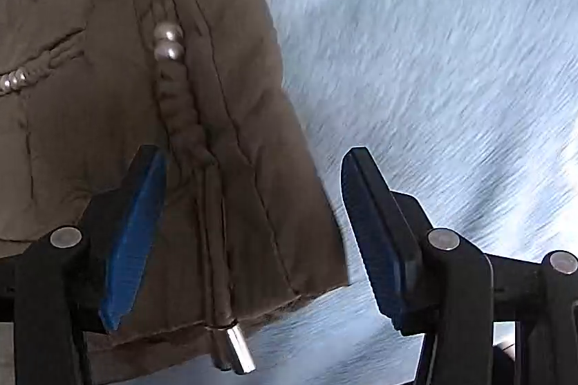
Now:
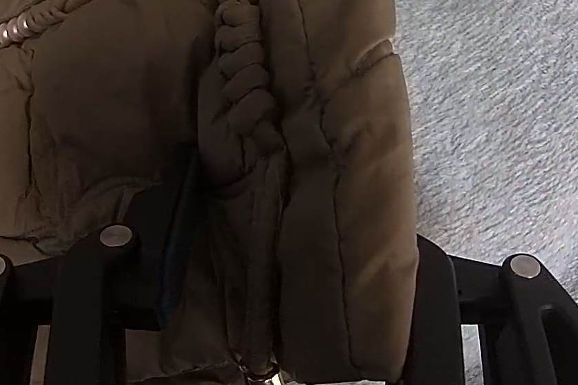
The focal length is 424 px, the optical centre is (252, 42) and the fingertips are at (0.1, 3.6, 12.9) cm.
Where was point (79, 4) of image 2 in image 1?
[61, 62]
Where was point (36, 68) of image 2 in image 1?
[32, 110]
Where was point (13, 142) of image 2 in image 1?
[18, 169]
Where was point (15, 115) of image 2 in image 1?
[18, 147]
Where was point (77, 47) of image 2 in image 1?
[62, 94]
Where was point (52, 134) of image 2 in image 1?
[47, 161]
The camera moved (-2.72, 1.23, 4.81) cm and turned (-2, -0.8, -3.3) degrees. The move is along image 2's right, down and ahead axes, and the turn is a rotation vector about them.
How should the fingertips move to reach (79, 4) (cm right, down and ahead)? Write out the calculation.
Same point in image 1: (61, 62)
Lens distortion: too large to triangulate
Depth ≈ 15.2 cm
Right of the camera ≈ -6.6 cm
Down from the camera ≈ -1.5 cm
Offset = (right, down, depth) − fingertips = (-6.6, -1.5, 15.2) − (0.1, 3.6, 12.9) = (-6.7, -5.1, 2.3) cm
Between the fingers? no
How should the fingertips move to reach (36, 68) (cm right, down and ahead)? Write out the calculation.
Same point in image 1: (32, 110)
Lens distortion: too large to triangulate
Depth ≈ 15.0 cm
Right of the camera ≈ -8.4 cm
Down from the camera ≈ 1.0 cm
Offset = (right, down, depth) − fingertips = (-8.4, 1.0, 15.0) − (0.1, 3.6, 12.9) = (-8.5, -2.6, 2.1) cm
Between the fingers? no
